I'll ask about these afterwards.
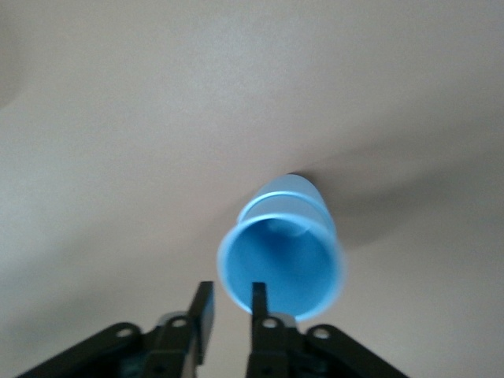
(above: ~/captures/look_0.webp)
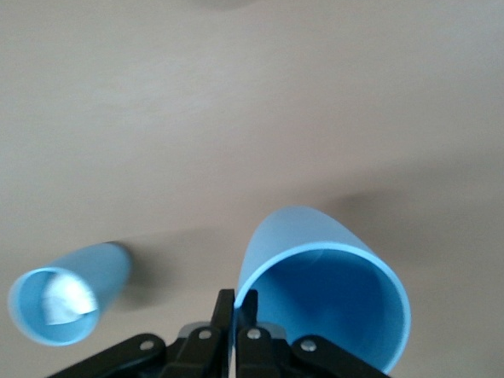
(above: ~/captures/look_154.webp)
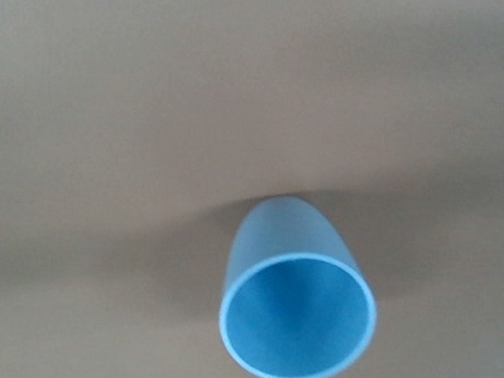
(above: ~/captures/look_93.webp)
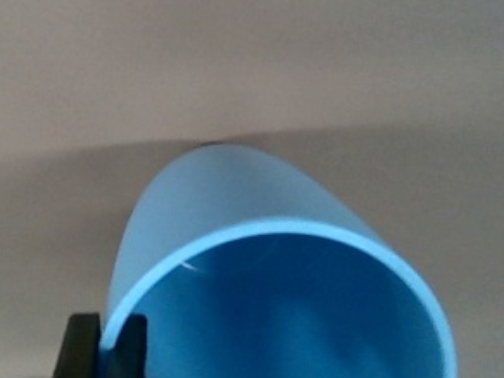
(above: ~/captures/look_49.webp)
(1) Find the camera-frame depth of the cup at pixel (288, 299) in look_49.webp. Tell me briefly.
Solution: Roughly 23.0 cm.
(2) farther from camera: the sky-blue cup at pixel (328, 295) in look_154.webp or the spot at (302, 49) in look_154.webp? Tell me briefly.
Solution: The spot at (302, 49) in look_154.webp is more distant.
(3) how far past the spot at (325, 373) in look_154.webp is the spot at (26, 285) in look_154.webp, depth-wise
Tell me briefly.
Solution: The spot at (26, 285) in look_154.webp sits 21.8 cm further back.
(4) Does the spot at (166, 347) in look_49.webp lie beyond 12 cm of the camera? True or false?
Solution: True
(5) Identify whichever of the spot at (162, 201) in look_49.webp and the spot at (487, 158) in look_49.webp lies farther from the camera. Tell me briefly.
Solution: The farther one is the spot at (487, 158) in look_49.webp.
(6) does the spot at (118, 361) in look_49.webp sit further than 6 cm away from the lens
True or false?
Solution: True
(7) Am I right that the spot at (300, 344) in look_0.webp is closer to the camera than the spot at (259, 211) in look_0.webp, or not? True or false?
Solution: True
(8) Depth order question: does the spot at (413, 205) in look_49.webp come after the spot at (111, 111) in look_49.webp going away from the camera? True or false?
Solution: True
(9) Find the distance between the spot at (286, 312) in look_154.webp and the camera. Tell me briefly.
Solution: 21.0 cm, roughly.
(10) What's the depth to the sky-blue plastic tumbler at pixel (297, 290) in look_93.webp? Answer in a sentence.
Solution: The sky-blue plastic tumbler at pixel (297, 290) in look_93.webp sits about 35.8 cm away.
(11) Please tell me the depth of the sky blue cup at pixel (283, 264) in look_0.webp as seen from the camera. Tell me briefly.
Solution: I'd estimate 27.0 cm.
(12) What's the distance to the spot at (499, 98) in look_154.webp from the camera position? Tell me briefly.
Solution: Close to 34.4 cm.
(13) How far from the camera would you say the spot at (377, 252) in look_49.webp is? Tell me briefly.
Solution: Maybe 13.8 cm.
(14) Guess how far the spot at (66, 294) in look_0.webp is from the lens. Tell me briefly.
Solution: It's roughly 44.0 cm from the lens.
